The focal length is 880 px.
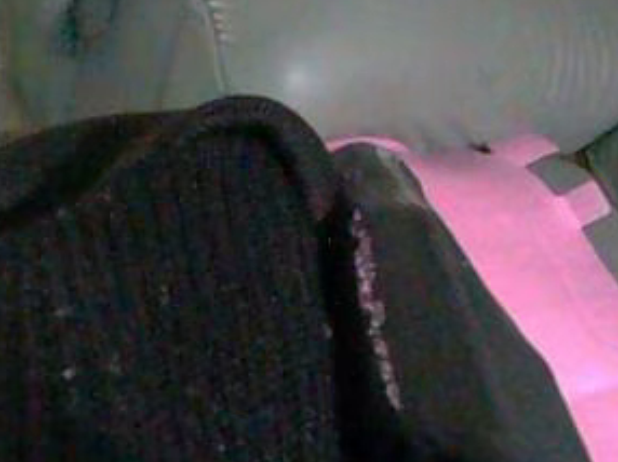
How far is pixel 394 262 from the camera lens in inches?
2.80

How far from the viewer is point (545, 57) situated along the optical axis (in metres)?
0.964

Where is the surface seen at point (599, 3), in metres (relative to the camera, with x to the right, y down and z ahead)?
(0.336, -0.266, 1.026)

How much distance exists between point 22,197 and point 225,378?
2.1 centimetres

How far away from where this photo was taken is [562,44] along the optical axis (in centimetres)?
97.7

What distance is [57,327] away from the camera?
59 mm

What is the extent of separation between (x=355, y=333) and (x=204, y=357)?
0.040 ft

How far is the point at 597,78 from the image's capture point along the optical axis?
1013mm

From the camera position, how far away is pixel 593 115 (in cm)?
103.4

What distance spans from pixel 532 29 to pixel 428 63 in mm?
154

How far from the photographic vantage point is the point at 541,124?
3.265ft

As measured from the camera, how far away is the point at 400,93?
2.827ft

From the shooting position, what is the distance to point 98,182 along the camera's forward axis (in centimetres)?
6.6

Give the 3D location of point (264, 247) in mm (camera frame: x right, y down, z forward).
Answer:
(-3, 1, 68)

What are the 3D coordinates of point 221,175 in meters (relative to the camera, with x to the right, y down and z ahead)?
(-0.007, -0.004, 0.068)
